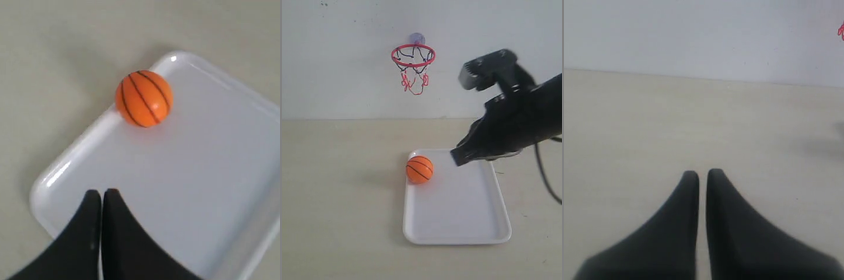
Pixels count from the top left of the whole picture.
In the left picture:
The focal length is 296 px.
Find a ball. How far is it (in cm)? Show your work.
Pixel: (144, 99)
Endpoints: (123, 78), (164, 119)
Apparent span = sqrt((164 - 123)^2 + (119 - 78)^2) = 58 px
True span: about 5.8 cm
Depth = focal length * true span / apparent span = 296 * 5.8 / 58 = 29.6 cm
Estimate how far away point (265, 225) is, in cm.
27.4
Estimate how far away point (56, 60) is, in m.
0.375
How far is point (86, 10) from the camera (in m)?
0.411
